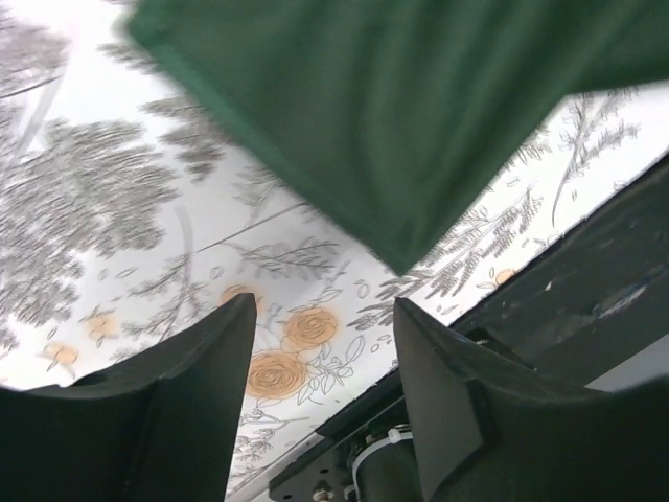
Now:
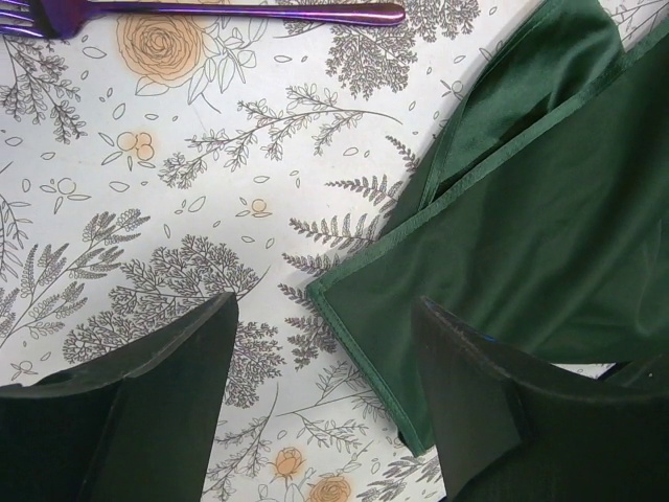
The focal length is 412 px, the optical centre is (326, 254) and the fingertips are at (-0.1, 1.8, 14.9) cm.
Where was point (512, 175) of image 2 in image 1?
out of view
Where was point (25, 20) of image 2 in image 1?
out of view
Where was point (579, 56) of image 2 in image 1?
out of view
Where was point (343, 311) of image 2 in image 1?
[213, 63]
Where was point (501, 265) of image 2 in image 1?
out of view
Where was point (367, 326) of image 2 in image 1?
[260, 83]
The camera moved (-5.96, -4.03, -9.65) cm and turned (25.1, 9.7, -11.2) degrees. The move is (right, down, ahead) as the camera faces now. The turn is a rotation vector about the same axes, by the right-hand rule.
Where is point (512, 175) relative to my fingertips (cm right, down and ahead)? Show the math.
In image 1: out of view, so can't triangulate
Depth by eye ≈ 23.6 cm
Right of the camera ≈ 10.8 cm
Down from the camera ≈ -4.6 cm
From the fingertips = (right, down, depth) − fingertips = (10.8, -4.6, 23.6) − (-0.1, 1.8, 14.9) = (10.9, -6.4, 8.7) cm
Is that point where the fingertips would close? no
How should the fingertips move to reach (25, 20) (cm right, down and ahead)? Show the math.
In image 1: out of view, so can't triangulate
Depth by eye ≈ 18.0 cm
Right of the camera ≈ -13.3 cm
Down from the camera ≈ -10.4 cm
From the fingertips = (right, down, depth) − fingertips = (-13.3, -10.4, 18.0) − (-0.1, 1.8, 14.9) = (-13.2, -12.2, 3.1) cm
Is that point where the fingertips would close? no
